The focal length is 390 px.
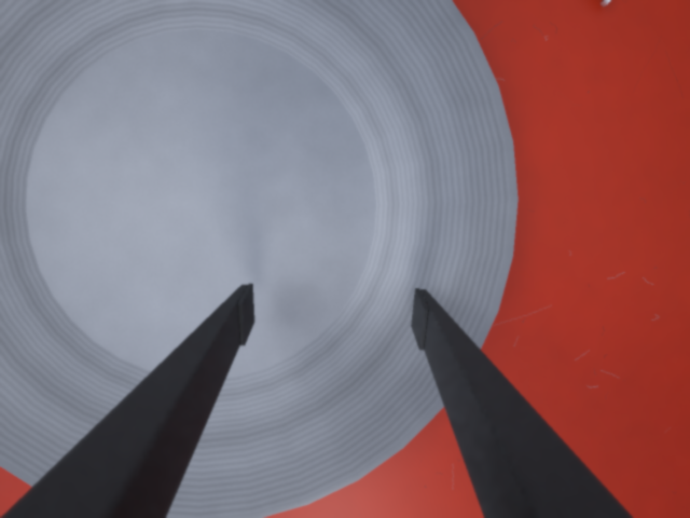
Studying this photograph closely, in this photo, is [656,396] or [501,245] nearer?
[501,245]

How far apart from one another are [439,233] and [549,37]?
0.10 meters

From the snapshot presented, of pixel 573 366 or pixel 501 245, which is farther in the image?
pixel 573 366

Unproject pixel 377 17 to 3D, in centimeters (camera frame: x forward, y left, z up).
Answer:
(15.4, -1.3, 9.6)

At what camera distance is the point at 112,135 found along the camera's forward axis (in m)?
0.16

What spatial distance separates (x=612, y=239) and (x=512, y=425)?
0.435ft

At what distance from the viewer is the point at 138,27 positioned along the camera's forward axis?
0.16 meters

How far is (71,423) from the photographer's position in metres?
0.16

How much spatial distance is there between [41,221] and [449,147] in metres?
0.17

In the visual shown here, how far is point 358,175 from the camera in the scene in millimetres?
165

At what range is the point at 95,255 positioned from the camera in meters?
0.16

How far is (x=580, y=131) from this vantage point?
0.17 metres

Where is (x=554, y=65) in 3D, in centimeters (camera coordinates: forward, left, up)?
(16.8, -9.2, 8.5)

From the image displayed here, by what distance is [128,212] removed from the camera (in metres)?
0.16

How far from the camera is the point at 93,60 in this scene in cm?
16.1

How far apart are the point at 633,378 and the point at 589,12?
163 millimetres

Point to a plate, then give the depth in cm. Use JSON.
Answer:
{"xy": [231, 191], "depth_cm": 16.4}
